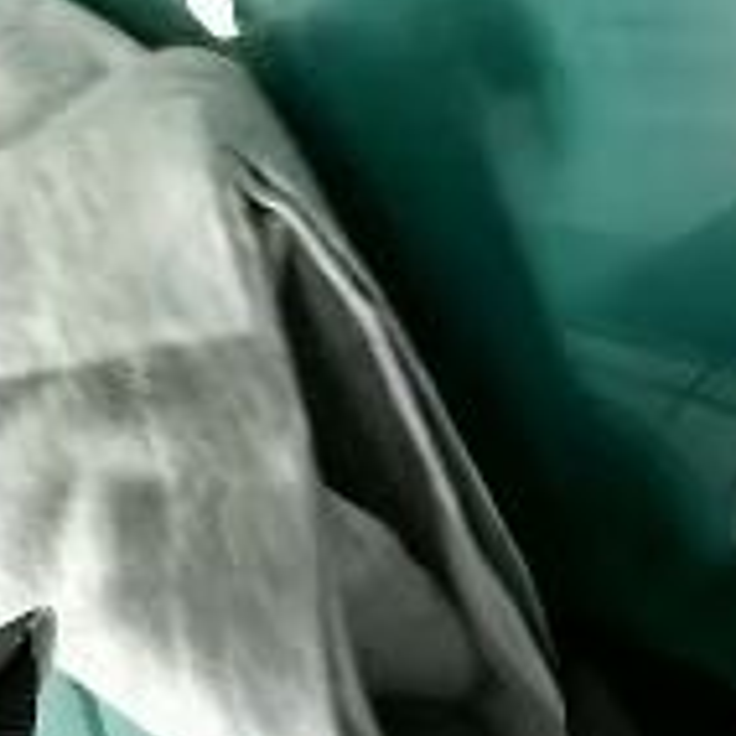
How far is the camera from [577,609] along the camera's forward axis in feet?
0.53

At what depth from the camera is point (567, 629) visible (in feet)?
0.53

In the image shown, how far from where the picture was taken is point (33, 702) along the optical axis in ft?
0.49

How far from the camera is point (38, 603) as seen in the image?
0.551 ft

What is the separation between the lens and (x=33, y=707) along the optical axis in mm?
150
